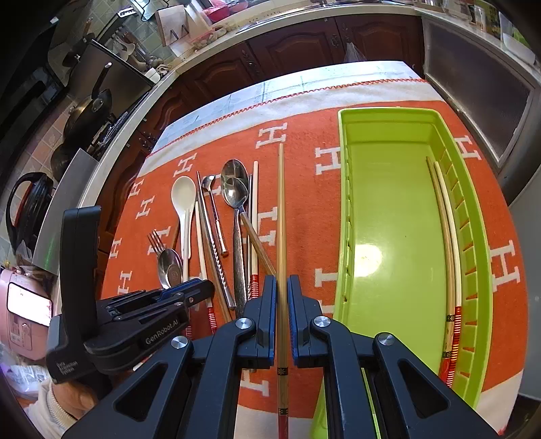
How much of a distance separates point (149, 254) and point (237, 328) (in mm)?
279

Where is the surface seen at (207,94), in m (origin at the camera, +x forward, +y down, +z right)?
(0.792, -0.652, -0.342)

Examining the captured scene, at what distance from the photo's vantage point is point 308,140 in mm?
251

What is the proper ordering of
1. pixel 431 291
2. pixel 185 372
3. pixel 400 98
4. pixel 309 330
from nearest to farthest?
pixel 185 372
pixel 309 330
pixel 431 291
pixel 400 98

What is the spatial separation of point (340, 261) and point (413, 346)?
100 mm

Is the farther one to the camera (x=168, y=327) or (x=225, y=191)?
(x=225, y=191)

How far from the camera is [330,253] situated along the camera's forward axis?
184 mm

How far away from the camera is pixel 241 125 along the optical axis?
1.064 feet

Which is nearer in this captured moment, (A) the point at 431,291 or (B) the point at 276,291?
(B) the point at 276,291

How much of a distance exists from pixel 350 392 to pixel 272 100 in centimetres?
40.4

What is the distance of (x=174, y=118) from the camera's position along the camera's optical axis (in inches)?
27.12

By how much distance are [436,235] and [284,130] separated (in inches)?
9.32

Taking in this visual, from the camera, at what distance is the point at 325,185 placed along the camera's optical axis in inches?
8.46

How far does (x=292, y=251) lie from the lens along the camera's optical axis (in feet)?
0.650

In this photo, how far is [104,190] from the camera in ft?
1.364

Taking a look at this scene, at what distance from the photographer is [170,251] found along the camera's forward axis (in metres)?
0.236

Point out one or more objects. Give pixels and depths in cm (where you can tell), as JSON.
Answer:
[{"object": "wooden chopstick", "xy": [281, 209]}, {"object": "green tray", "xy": [389, 220], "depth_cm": 17.4}, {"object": "kettle", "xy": [27, 206]}]

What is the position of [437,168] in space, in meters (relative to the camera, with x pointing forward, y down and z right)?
(0.168, -0.067, 0.168)
